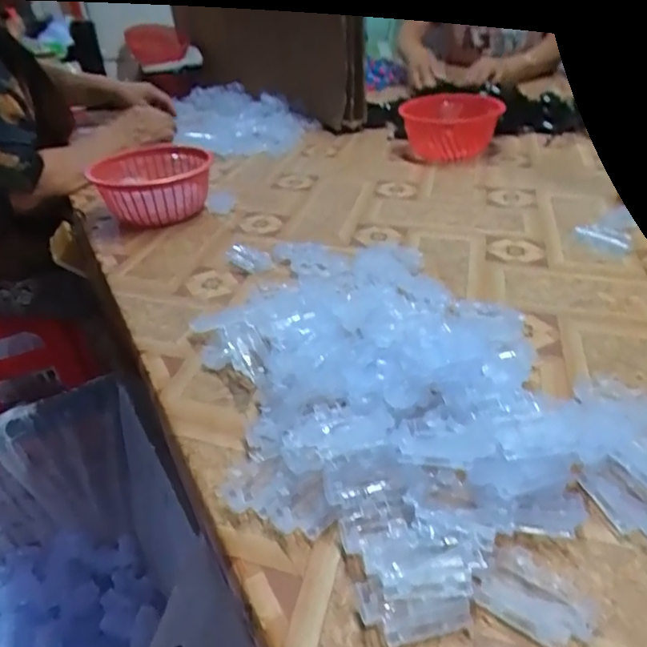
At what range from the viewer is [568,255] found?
663 millimetres

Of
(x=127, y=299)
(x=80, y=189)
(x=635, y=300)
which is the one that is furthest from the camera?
(x=80, y=189)

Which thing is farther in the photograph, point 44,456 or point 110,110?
point 110,110

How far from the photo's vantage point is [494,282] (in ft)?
2.089

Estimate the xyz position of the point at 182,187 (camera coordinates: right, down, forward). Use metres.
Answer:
(-0.199, -0.192, 0.765)

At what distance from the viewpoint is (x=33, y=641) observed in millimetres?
915

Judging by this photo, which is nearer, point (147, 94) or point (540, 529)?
point (540, 529)

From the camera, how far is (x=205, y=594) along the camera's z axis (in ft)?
2.069

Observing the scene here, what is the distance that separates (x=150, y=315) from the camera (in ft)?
2.009

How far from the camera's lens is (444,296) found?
0.560 metres

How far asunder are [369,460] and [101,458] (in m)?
0.816

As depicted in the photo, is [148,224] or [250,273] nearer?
[250,273]

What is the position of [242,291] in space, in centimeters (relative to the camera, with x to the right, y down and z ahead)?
(-9.7, -3.9, 64.2)

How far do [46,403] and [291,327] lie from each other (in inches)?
26.45

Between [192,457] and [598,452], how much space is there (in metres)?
0.307

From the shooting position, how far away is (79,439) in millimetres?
1019

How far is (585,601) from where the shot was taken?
32.3cm

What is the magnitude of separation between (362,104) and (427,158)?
212 millimetres

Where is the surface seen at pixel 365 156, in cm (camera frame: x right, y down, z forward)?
(7.7, -30.5, 98.7)

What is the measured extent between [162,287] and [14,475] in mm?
565

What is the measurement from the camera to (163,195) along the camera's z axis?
0.764 meters

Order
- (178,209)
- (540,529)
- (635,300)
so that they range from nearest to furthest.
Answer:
(540,529) → (635,300) → (178,209)
